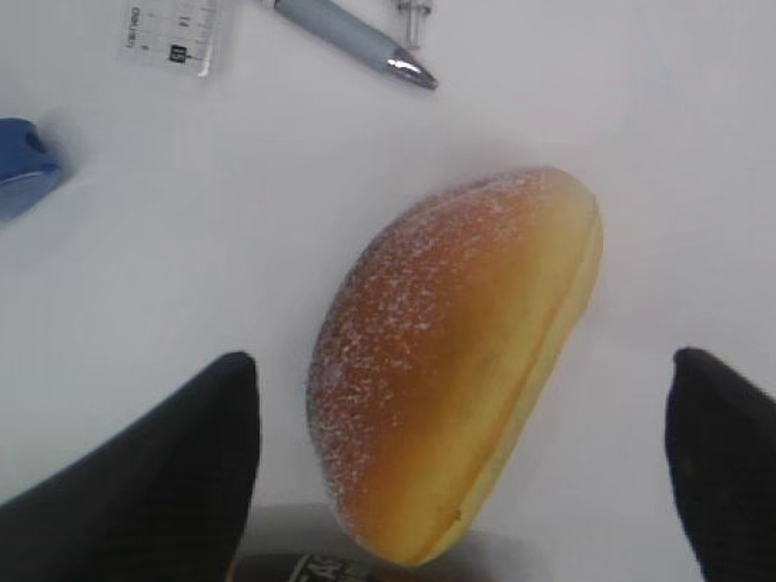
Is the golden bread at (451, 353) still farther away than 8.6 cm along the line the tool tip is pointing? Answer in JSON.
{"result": false}
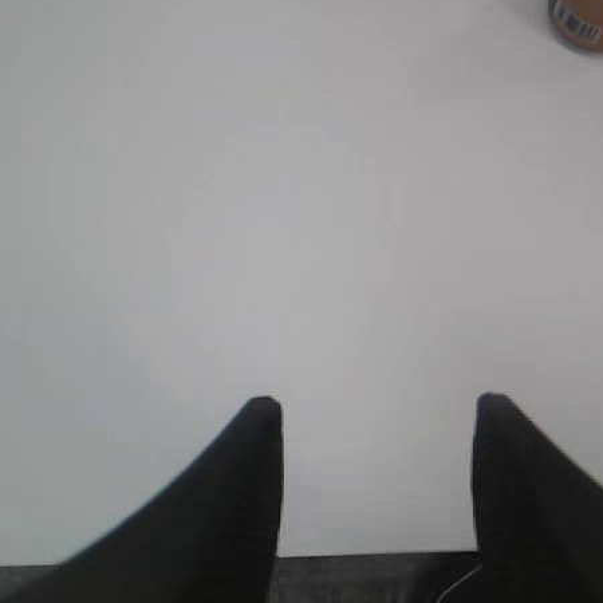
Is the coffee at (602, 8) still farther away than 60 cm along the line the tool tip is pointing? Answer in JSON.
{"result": false}
